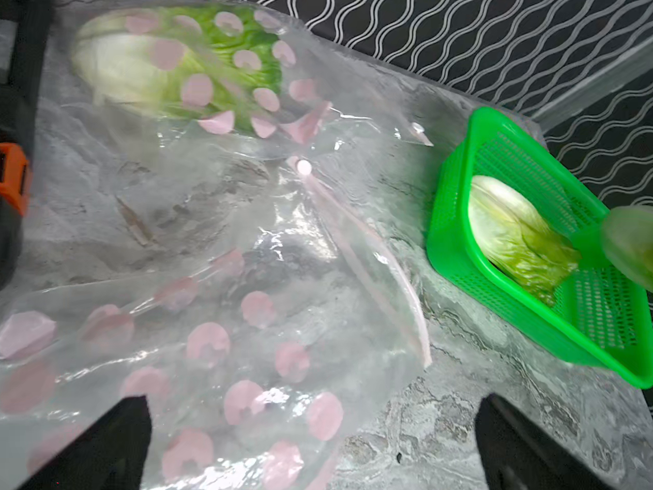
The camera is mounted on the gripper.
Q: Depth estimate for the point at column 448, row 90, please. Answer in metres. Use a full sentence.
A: The point at column 448, row 90 is at a depth of 0.691 m.
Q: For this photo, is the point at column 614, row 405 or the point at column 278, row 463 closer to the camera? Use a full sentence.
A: Looking at the point at column 614, row 405 and the point at column 278, row 463, what sits nearer the lens is the point at column 278, row 463.
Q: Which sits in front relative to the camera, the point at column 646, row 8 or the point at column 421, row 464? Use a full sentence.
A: Between the point at column 646, row 8 and the point at column 421, row 464, the lens is nearest to the point at column 421, row 464.
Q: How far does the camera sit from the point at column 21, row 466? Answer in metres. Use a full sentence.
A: The z-distance from the camera to the point at column 21, row 466 is 0.228 m.
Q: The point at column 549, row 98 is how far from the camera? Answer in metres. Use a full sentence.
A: From the lens, the point at column 549, row 98 is about 0.787 m away.
